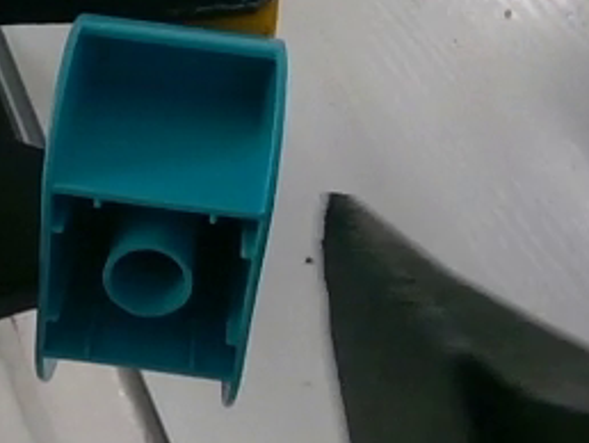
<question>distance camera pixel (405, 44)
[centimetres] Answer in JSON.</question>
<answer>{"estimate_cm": 34.5}</answer>
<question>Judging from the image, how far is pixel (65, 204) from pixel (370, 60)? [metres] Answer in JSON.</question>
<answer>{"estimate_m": 0.247}</answer>
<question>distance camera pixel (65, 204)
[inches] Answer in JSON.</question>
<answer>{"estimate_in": 5.0}</answer>
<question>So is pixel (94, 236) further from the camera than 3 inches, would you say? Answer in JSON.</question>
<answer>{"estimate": true}</answer>
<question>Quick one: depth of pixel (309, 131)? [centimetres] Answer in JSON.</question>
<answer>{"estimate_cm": 38.5}</answer>
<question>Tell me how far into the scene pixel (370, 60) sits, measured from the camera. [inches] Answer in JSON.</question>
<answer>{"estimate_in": 14.1}</answer>
